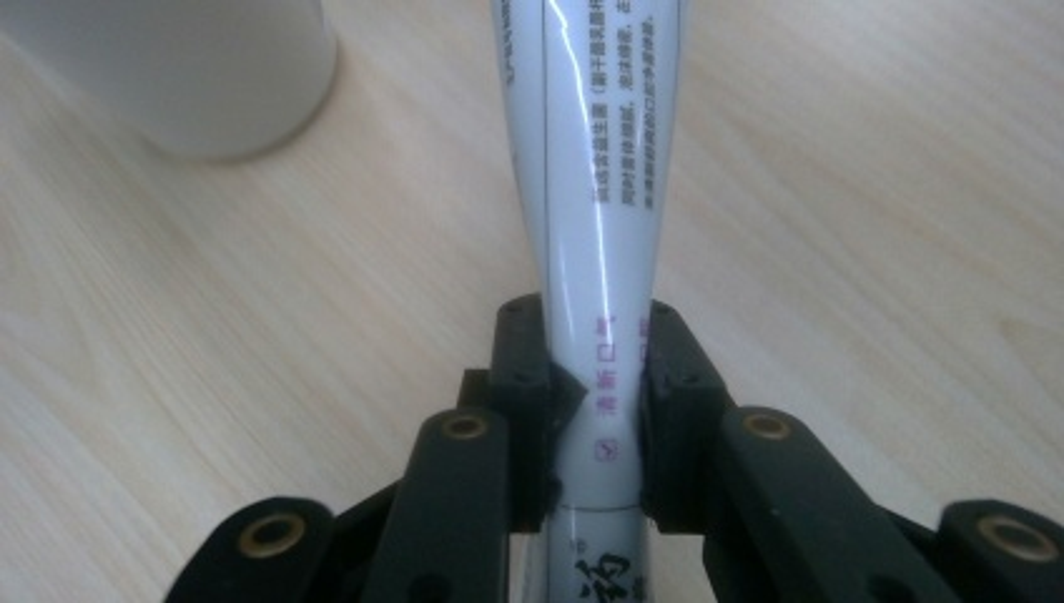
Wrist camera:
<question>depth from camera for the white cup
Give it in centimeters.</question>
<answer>14.0</answer>
